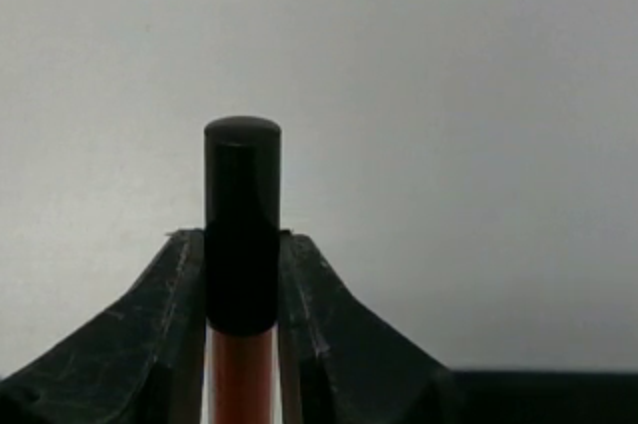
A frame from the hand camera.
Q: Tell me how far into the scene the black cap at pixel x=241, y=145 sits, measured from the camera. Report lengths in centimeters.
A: Somewhere near 13.0 cm.
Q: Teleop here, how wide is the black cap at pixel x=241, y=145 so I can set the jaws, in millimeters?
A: roughly 13 mm
